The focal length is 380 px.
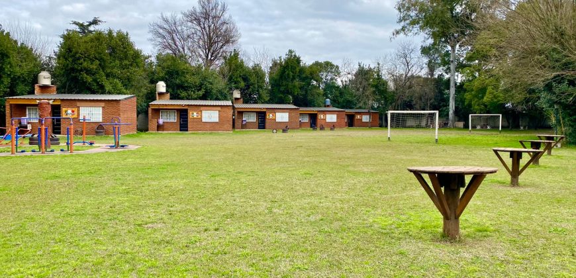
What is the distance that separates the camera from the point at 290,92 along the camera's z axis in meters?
52.3

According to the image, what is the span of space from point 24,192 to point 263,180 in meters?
4.48

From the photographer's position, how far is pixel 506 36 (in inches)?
734

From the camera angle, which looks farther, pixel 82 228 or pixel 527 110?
pixel 527 110

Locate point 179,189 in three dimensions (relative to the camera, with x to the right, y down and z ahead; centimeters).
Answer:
(-207, 97, 726)

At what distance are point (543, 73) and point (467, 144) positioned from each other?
5015mm

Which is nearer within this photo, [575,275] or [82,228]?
[575,275]

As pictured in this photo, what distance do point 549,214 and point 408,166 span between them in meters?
5.29

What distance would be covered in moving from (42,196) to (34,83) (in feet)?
116

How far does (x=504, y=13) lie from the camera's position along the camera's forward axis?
63.5 ft

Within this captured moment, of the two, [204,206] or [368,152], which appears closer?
[204,206]

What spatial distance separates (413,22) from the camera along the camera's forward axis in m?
42.1

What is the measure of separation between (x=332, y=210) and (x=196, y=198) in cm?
234

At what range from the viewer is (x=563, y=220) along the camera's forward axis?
5074 mm

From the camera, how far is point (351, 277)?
328 cm

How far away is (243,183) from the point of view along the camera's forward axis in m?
7.94

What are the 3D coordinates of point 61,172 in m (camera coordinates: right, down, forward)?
(-5.53, 0.82, 9.29)

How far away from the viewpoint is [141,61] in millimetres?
38219

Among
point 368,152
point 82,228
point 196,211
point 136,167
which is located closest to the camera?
point 82,228

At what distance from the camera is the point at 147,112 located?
4081 cm

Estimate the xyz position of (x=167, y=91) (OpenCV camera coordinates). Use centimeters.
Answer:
(-1314, -525, 4153)

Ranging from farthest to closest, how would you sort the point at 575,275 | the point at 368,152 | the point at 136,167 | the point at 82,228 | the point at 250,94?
1. the point at 250,94
2. the point at 368,152
3. the point at 136,167
4. the point at 82,228
5. the point at 575,275

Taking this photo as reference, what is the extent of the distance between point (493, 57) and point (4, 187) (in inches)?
866
